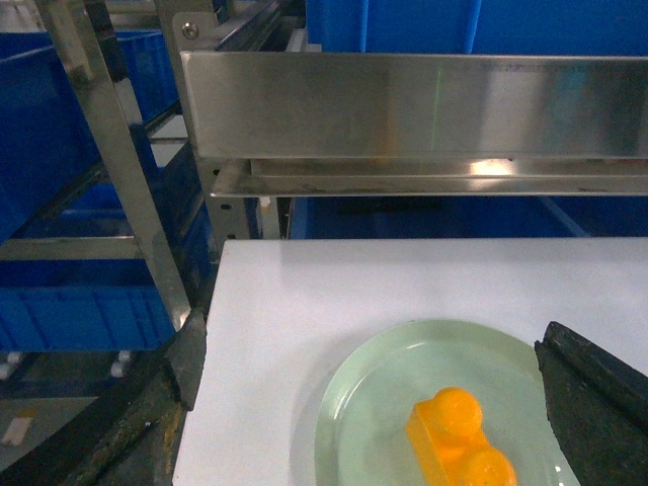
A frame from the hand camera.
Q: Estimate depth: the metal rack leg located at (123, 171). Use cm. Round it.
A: 43
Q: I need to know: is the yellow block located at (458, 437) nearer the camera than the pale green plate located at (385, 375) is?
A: yes
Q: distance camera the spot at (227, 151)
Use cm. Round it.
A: 28
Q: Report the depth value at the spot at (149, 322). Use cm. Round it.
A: 80
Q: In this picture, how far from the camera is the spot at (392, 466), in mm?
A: 245
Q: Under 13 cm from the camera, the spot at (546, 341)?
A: yes
